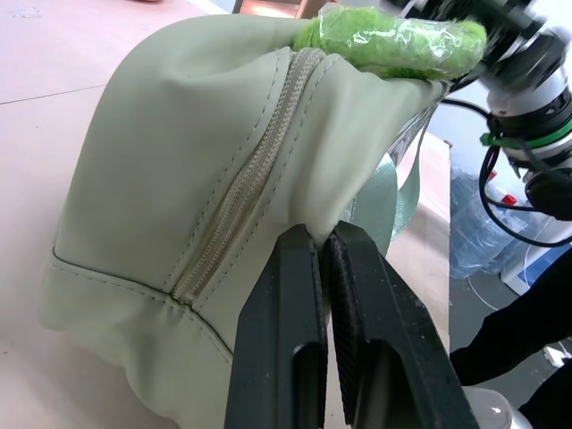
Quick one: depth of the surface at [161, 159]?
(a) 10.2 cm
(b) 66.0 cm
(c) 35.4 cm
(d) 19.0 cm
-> a
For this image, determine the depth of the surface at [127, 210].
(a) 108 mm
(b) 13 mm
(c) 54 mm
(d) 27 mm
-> a
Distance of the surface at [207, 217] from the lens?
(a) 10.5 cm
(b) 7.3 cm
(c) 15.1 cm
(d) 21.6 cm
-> a
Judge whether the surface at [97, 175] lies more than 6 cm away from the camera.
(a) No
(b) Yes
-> b
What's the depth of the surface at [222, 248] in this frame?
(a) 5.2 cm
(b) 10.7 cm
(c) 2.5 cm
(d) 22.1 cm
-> b
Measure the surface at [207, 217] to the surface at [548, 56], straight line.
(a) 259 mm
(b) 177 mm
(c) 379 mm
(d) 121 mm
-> a
